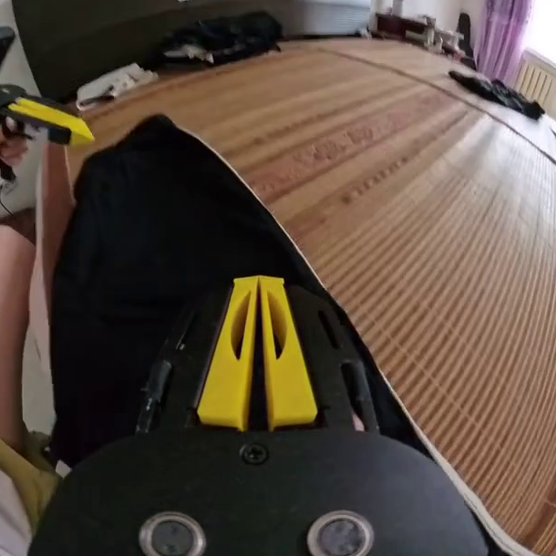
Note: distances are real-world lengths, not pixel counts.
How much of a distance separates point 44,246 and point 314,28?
1869mm

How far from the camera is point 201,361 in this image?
0.074 m

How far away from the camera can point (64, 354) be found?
7.88 inches

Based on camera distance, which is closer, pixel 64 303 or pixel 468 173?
pixel 64 303

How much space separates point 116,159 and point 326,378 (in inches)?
16.89

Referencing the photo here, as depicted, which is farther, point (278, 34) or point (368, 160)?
point (278, 34)

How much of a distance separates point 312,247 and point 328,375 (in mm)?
234

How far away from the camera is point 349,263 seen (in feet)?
0.936

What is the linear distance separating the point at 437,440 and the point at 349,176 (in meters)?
0.354

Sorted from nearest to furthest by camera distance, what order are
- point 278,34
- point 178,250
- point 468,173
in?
1. point 178,250
2. point 468,173
3. point 278,34

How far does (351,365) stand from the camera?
0.248 ft

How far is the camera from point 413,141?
427mm

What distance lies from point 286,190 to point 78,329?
0.312m

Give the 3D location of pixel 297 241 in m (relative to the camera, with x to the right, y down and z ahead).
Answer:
(0.023, -0.042, 0.300)

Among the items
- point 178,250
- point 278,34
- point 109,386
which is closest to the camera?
point 109,386

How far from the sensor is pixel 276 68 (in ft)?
2.144

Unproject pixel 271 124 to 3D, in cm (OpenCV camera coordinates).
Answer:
(-0.9, -30.0, 44.8)

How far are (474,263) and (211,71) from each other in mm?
901

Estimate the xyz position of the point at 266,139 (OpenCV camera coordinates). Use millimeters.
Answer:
(-17, -245, 416)

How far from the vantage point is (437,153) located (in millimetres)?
409

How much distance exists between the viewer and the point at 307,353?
0.259 ft

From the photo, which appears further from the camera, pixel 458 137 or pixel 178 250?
pixel 458 137

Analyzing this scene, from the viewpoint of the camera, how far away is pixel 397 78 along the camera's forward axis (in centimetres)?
63.8
